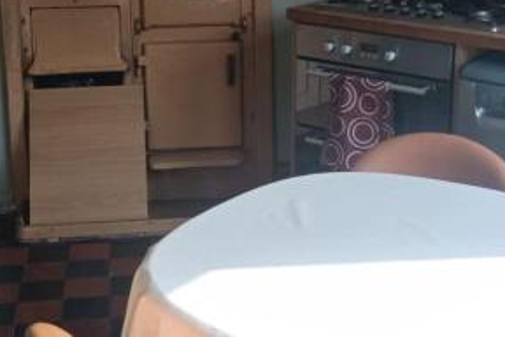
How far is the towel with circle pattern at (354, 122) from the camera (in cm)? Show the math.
Opposite edges: (347, 73), (347, 169)
Real size ~ 32.6 cm
Apparent size = 169 - 73 = 96 px
Focal length ~ 920 px
Distance = focal length * real size / apparent size = 920 * 32.6 / 96 = 312.4 cm
